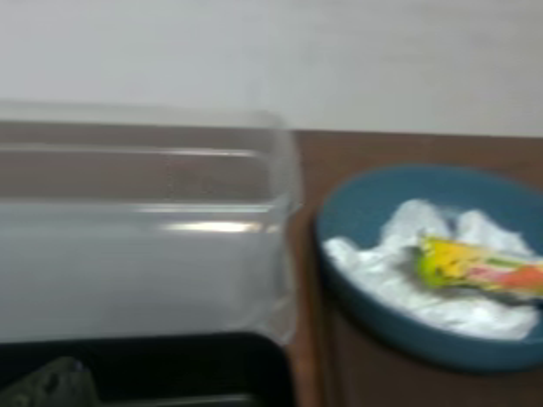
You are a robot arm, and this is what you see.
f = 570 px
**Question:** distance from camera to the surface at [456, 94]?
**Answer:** 61.7 cm

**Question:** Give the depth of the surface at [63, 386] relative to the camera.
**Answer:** 9.1 cm

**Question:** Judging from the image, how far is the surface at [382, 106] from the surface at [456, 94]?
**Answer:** 8.6 cm

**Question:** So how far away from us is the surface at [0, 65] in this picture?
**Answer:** 58.4 cm

